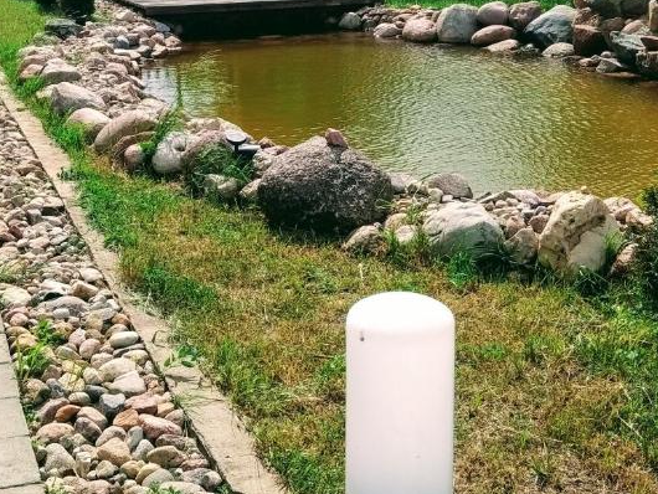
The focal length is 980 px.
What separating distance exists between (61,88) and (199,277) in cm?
329

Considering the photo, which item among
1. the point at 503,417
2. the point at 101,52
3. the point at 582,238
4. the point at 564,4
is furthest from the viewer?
the point at 564,4

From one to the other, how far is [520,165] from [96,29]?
5.88m

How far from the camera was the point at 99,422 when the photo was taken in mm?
2767

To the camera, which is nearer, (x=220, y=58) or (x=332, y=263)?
(x=332, y=263)

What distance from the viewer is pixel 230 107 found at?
764 centimetres

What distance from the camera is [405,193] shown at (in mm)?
4683

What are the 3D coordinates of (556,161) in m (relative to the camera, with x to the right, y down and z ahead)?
(1.37, -0.51, 5.96)

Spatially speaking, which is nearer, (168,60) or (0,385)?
(0,385)

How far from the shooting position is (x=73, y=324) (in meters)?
3.36

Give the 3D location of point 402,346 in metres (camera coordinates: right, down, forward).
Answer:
(0.08, 0.11, 1.06)

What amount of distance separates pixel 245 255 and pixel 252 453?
1470mm

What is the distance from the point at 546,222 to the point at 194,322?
4.92ft

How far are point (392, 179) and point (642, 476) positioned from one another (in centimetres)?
243

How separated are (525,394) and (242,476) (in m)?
0.92

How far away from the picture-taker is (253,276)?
149 inches

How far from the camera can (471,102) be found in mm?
7729

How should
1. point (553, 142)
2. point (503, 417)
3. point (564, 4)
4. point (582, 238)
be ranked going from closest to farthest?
point (503, 417)
point (582, 238)
point (553, 142)
point (564, 4)

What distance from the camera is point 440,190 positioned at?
4.72m

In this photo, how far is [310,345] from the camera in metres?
3.21

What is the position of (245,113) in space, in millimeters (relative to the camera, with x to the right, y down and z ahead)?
(-638, -1015, 7416)

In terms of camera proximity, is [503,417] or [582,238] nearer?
[503,417]

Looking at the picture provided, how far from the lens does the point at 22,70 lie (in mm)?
7635
